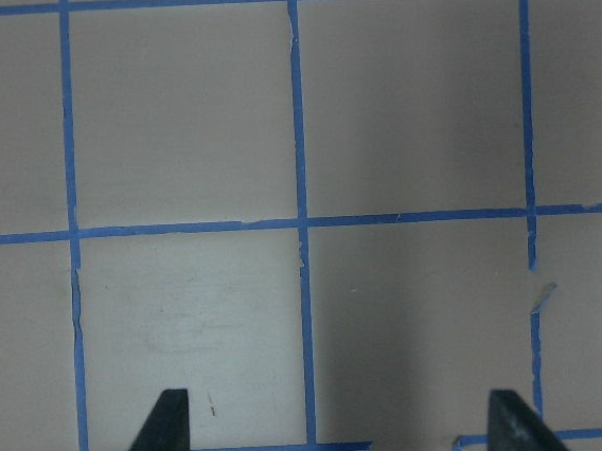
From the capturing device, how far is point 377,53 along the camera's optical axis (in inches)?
20.20

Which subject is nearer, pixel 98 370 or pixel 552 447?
pixel 552 447

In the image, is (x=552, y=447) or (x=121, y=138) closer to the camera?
(x=552, y=447)

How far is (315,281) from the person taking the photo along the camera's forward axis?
1.689 feet

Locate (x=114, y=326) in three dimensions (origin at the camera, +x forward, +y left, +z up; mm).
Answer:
(512, 194, -106)

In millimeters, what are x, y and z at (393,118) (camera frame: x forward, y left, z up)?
(514, -97, 112)

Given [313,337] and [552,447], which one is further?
[313,337]

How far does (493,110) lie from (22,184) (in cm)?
49.7

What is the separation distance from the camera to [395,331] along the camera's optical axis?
1.694ft

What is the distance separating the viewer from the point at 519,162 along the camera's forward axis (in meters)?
0.516

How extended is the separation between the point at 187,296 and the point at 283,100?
229 mm

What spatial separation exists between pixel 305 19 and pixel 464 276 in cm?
31.6

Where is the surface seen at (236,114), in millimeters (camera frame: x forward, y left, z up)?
(511, 67, 115)

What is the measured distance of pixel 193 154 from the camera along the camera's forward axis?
1.677 feet

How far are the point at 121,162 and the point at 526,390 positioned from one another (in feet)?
1.597

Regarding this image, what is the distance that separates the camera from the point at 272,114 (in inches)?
20.16

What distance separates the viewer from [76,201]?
510mm

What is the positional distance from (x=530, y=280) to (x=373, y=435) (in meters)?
0.232

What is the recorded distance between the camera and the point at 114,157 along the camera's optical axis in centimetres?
51.0

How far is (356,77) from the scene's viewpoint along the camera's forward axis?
0.513 metres

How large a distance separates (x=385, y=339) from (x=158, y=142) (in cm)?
31.4
